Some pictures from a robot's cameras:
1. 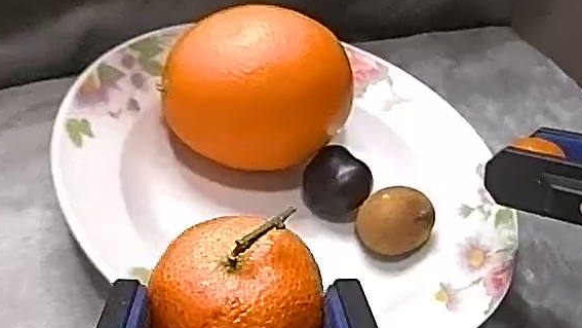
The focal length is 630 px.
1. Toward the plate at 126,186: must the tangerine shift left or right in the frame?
Left.
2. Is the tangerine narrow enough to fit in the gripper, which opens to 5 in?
Yes.
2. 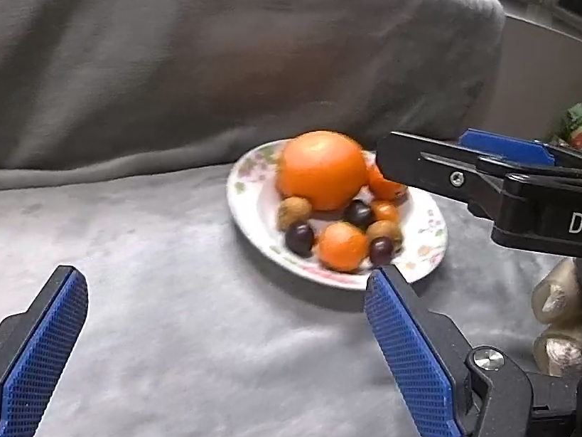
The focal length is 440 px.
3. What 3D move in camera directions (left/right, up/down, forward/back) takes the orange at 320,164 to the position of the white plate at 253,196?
Left 2.0 in / down 1.0 in / forward 0.4 in.
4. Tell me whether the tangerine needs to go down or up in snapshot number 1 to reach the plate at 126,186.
Down.
